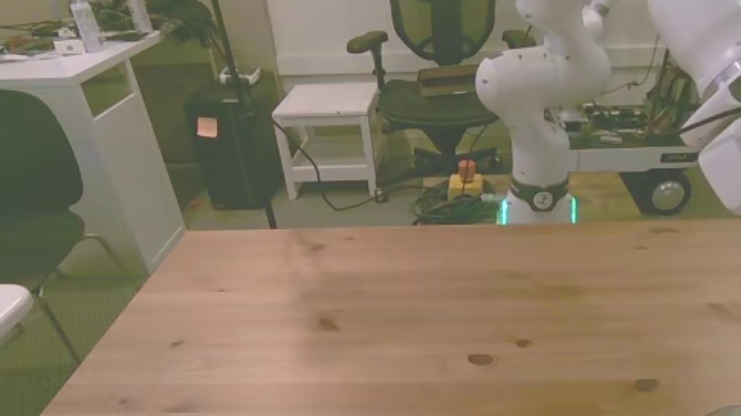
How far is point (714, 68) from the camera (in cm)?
55.8
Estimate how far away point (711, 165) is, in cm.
52.8
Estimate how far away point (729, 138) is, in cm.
50.7
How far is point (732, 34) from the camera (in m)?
0.55
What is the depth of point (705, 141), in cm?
53.4
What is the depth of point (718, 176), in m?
0.52
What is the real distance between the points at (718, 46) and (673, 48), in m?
0.05
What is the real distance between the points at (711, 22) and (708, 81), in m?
0.05
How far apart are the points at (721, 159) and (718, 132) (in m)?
0.02
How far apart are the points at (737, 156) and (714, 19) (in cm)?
14.5
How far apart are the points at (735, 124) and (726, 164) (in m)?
0.03
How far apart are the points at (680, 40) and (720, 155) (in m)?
0.14
